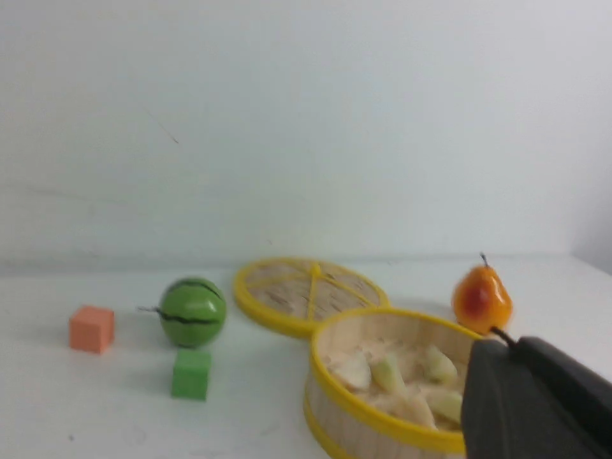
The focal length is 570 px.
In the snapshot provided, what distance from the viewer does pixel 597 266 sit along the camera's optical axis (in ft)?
4.13

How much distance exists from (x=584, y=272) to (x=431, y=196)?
374 millimetres

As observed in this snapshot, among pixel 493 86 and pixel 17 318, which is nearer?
pixel 17 318

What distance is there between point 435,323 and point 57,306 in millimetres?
452

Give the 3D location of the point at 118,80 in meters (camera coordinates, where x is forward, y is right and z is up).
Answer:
(0.726, -0.238, 0.189)

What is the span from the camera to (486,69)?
95.2 centimetres

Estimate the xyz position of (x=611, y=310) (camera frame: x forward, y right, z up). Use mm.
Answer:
(974, 504, -135)

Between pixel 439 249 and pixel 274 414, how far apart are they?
0.59 m

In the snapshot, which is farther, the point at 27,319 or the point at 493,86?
the point at 493,86

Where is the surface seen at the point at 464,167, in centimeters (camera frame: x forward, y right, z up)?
(101.7, 27.5, 10.7)

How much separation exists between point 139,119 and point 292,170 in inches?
9.53

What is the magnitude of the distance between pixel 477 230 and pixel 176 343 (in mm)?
651

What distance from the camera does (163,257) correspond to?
0.84m

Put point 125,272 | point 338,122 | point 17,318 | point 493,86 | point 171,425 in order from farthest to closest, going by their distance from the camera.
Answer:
point 493,86
point 338,122
point 125,272
point 17,318
point 171,425

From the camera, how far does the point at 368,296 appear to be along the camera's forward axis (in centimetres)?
82.4

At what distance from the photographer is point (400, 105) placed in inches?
35.93

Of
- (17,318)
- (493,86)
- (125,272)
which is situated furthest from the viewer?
(493,86)

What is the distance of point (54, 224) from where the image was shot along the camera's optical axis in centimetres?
76.2

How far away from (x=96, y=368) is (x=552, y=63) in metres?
0.87

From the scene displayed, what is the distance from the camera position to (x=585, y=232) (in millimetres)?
1205

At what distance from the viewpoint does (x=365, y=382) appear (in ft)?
1.88

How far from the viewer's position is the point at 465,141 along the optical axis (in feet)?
3.26

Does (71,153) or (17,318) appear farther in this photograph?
(71,153)
